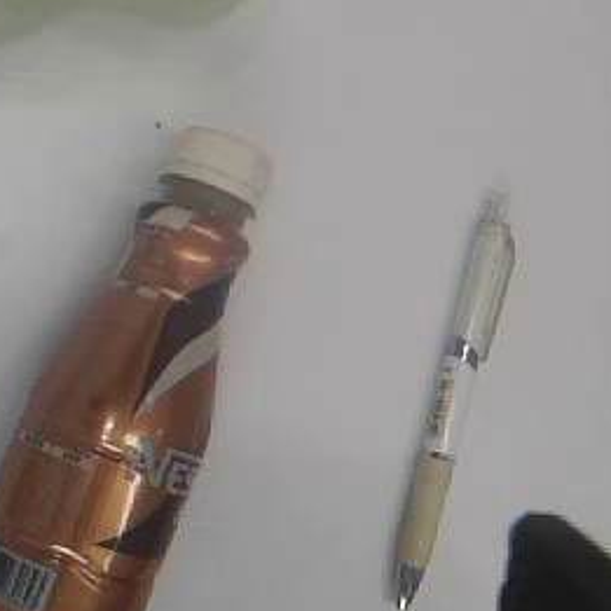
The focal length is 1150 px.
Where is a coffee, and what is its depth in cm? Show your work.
Position in the image: (118, 452)
Edges: (48, 361), (210, 429)
Span in pixels = √((210 − 48)² + (429 − 361)²) = 176 px
Actual span ≈ 5.3 cm
Distance from the camera = focal length × actual span ÷ span in pixels = 1150 × 5.3 ÷ 176 = 34.6 cm
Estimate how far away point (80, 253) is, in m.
0.386
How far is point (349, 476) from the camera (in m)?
0.401
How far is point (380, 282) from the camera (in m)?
0.403
